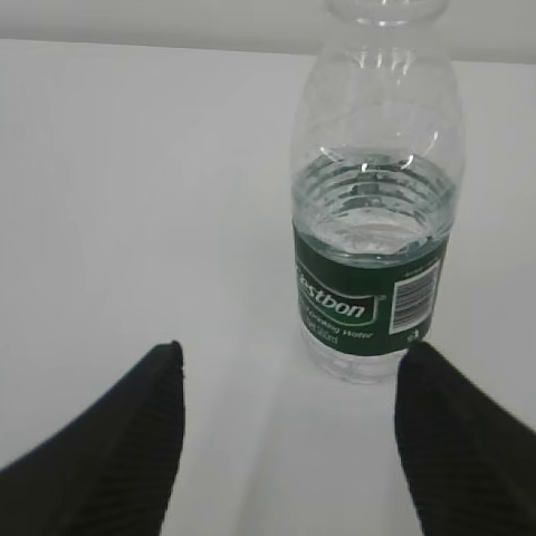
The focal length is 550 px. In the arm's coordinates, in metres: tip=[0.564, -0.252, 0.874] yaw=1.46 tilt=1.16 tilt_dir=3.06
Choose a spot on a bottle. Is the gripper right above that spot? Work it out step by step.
Bottle: at (362, 164)
Where the gripper would land: (297, 508)
Gap right in the picture ≈ 0.023 m
Gap up in the picture ≈ 0.066 m
Picture right, in the arm's axes = (cos(yaw), sin(yaw)) = (cos(1.46), sin(1.46)) = (0.111, 0.994)
Picture up, in the arm's axes = (-sin(yaw), cos(yaw)) = (-0.994, 0.111)
Move = gap right × picture right + gap up × picture up = 0.023 × (0.111, 0.994) + 0.066 × (-0.994, 0.111) = (-0.063, 0.030) m
Goal = tip + move = (0.564, -0.252) + (-0.063, 0.030) = (0.501, -0.222) m
Distance to move = √((-0.063)² + 0.030²) = 0.070 m
Lined up (within 0.02 m)? 0.070 ≥ 0.02, so no
